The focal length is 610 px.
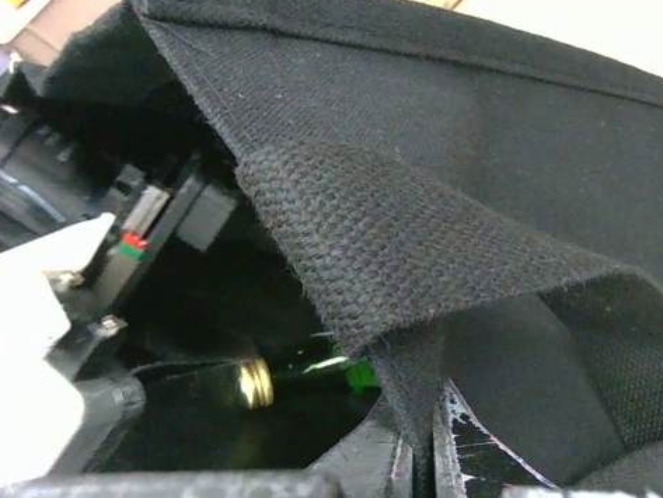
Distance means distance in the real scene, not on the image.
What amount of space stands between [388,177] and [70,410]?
0.102m

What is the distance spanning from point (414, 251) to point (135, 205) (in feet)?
0.441

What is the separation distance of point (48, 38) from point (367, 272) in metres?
0.510

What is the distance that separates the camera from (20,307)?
16.4 centimetres

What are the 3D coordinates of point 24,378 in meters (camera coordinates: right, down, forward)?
(-0.074, 0.032, 0.161)

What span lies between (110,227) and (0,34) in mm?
382

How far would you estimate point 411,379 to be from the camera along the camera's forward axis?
4.02 inches

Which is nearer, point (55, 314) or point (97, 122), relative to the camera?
point (55, 314)

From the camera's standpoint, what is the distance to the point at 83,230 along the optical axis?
213 mm

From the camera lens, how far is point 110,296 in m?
0.212

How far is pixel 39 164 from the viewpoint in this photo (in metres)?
0.223

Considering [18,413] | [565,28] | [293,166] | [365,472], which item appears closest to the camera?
[365,472]

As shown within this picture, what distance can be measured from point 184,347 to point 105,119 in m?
0.118

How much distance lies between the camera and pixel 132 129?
0.228 meters

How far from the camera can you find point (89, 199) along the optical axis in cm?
22.8

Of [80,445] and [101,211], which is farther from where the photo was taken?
[101,211]

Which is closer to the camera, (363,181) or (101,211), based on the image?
(363,181)

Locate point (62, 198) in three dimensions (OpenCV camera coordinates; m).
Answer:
(-0.090, -0.017, 0.224)

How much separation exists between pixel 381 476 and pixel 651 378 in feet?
0.473

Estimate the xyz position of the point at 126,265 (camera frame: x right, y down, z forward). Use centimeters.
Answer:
(-6.5, 0.6, 21.2)

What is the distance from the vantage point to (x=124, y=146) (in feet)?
0.763

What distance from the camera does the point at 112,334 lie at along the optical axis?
175 millimetres

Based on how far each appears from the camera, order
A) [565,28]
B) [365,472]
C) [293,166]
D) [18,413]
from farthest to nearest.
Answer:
[565,28] > [18,413] > [293,166] > [365,472]
